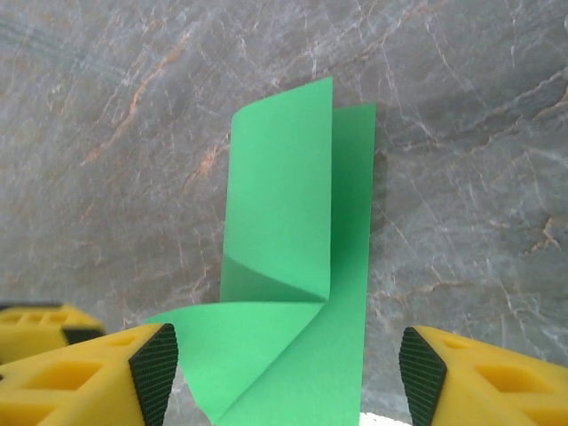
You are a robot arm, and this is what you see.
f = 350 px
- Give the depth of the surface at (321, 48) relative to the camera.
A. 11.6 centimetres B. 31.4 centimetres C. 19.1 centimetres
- C
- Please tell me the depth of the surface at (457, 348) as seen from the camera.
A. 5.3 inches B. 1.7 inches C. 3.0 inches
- C
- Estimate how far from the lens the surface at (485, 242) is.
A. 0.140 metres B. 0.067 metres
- A
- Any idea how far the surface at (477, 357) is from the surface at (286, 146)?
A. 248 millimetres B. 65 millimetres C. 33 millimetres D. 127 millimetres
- D
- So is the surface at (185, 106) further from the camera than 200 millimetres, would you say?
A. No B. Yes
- B
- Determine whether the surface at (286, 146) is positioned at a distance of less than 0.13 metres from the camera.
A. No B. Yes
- A
